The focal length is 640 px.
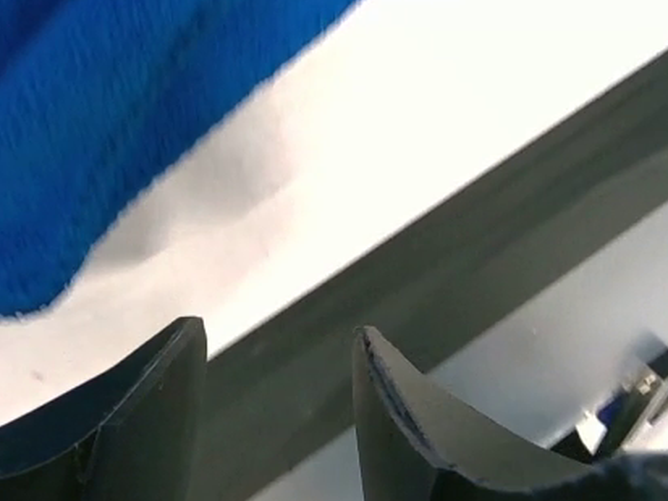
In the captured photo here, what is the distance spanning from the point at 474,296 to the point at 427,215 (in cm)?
8.7

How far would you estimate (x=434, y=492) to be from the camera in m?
0.061

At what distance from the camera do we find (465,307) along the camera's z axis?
0.303 meters

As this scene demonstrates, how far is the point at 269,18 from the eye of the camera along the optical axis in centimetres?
13.0

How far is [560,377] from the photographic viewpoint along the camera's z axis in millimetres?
511

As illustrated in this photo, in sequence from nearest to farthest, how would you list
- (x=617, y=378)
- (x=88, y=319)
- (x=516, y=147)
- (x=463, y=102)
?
(x=88, y=319) < (x=463, y=102) < (x=516, y=147) < (x=617, y=378)

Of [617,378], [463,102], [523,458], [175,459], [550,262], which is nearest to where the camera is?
[523,458]

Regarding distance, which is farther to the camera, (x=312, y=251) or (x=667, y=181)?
(x=667, y=181)

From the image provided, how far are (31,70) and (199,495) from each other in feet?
0.738

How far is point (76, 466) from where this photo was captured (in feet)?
0.224

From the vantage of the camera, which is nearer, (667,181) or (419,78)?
(419,78)

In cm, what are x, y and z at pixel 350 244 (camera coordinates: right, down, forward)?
(0.5, -0.2, 21.0)

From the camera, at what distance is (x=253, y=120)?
151 mm

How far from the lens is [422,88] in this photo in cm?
17.8

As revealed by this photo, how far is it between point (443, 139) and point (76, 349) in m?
0.125

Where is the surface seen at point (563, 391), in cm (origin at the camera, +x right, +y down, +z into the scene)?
(19.8, 12.3, 55.8)

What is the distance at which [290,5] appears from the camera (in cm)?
13.2

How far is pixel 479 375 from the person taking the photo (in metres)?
0.387

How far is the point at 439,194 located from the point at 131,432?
0.155 metres

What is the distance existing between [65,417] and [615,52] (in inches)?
8.36

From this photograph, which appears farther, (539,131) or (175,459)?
(539,131)

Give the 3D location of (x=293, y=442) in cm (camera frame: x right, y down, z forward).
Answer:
(-1.9, 9.0, 29.5)
